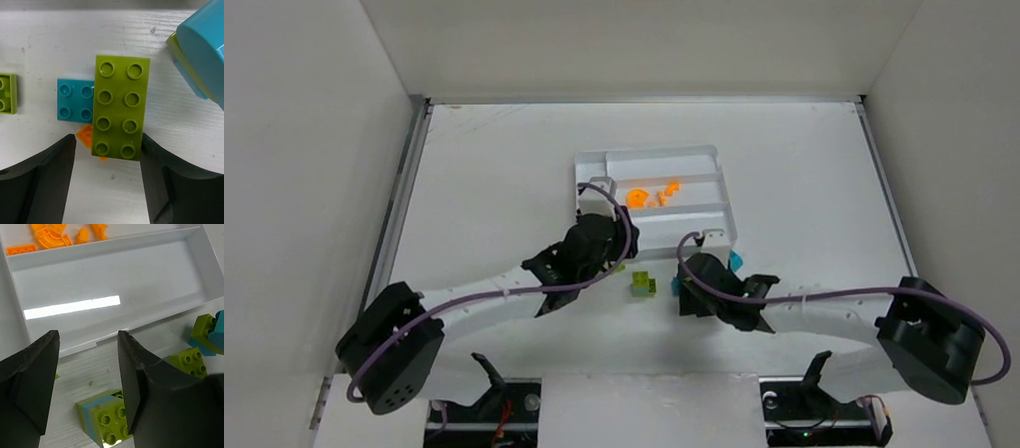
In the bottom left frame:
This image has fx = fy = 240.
What's the sideways correction so the jaws line up with the tray @ (159, 276), in mm?
Answer: Right: 86 millimetres
Along the approach vector, what's the offset from the TCP to the tray @ (159, 276), in mm?
Answer: 153 millimetres
